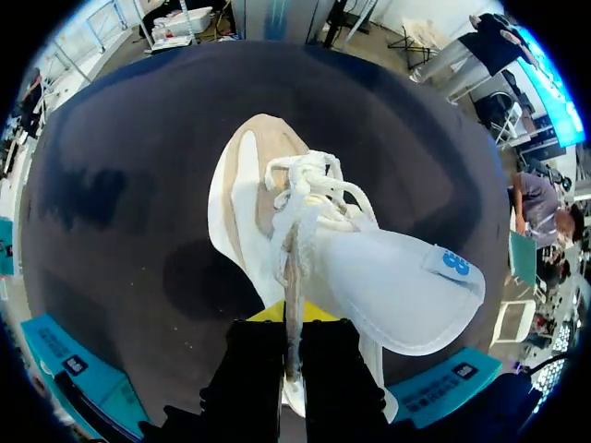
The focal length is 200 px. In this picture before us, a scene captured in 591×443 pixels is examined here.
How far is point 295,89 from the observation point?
0.247 meters

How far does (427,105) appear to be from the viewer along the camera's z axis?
0.290 m

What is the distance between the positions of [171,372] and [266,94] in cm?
45.0

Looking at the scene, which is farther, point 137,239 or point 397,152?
point 397,152

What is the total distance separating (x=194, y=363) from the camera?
20.2cm

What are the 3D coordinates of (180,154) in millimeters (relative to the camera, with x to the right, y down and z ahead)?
(-152, -96, 218)

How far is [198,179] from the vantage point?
22.0 cm

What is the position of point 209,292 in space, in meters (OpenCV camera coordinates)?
(-0.104, 0.081, 0.214)

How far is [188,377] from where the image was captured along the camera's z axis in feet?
0.647

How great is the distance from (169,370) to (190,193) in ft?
0.899

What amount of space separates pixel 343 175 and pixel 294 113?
11.4 centimetres

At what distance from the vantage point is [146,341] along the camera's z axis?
19.2 cm

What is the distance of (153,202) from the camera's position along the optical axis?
0.209 m

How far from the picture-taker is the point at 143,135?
210mm

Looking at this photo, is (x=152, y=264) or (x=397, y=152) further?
(x=397, y=152)

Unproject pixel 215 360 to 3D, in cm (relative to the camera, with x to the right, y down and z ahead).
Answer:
(-10.8, 18.6, 20.7)

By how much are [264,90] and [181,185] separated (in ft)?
0.599

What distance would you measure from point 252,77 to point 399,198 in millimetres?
297

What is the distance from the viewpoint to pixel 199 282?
21.3cm

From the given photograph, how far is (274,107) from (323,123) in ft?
0.240

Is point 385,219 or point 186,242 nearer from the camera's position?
point 186,242
